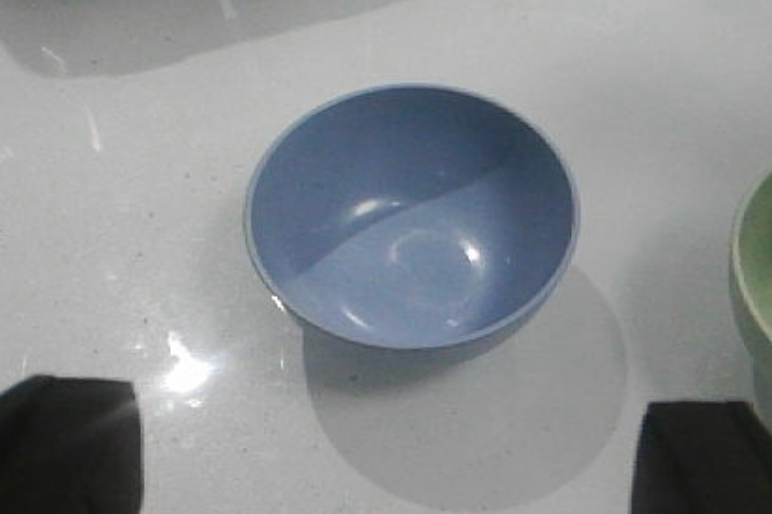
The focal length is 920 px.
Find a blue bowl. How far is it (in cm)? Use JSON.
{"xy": [413, 212], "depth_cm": 42.6}
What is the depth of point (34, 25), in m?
0.52
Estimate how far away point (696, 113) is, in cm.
46.5
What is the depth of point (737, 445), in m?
0.10
